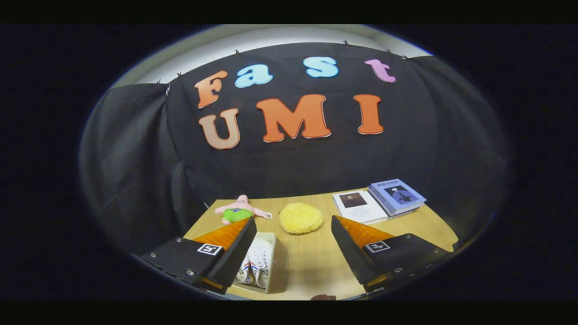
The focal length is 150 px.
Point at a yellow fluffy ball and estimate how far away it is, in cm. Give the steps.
Location: (300, 215)
Edge pixels: (279, 218), (323, 218)
Size in pixels = 323 - 279 = 44 px
Actual size: about 16.4 cm
Distance = focal length * actual size / size in pixels = 150 * 16.4 / 44 = 55.9 cm
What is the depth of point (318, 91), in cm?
64.9
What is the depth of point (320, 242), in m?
0.47
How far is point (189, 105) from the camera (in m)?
0.69
